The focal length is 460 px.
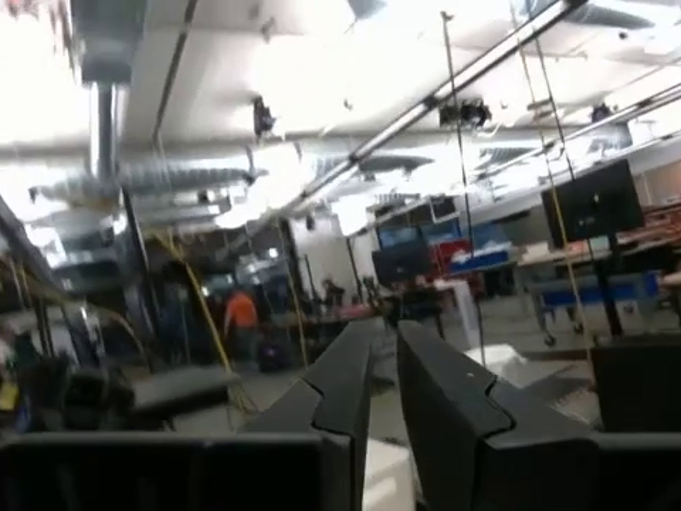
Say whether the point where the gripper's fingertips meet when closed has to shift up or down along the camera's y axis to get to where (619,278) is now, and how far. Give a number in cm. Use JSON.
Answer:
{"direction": "down", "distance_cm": 15.1}

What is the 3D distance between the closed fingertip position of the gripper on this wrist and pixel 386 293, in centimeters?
474.2

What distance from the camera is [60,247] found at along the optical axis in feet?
17.061

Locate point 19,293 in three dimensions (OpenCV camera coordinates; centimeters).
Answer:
(-353.9, 41.5, 506.7)

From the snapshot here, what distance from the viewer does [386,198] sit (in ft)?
18.314

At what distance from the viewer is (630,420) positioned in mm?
2057

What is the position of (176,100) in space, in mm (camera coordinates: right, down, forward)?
(-1366, -1296, 3849)

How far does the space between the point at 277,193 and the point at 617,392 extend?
13.487 feet

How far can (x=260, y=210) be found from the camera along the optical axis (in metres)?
5.582

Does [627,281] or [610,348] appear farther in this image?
[627,281]

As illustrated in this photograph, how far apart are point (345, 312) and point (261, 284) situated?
3.525 feet

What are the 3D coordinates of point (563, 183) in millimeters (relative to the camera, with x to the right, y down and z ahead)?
(1380, -442, 2814)

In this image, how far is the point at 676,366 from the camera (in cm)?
195.0

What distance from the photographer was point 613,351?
2.095 metres

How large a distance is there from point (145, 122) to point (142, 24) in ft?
4.968

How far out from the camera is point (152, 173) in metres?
4.511

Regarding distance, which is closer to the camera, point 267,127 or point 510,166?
point 267,127

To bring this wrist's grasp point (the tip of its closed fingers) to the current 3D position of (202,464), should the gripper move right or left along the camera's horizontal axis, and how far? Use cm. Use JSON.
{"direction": "left", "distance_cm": 2.2}

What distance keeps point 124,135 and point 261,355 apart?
2811 millimetres

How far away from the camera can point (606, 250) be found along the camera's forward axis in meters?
2.805

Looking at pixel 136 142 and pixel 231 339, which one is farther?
pixel 231 339

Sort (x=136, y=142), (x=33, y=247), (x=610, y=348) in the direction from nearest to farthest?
1. (x=610, y=348)
2. (x=136, y=142)
3. (x=33, y=247)

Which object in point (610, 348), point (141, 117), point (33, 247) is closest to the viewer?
point (610, 348)

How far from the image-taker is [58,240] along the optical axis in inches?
204.42

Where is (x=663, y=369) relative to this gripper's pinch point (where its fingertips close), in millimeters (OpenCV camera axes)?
(1403, 481, 1868)

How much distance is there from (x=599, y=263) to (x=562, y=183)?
1.839 ft

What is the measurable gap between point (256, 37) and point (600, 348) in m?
2.949
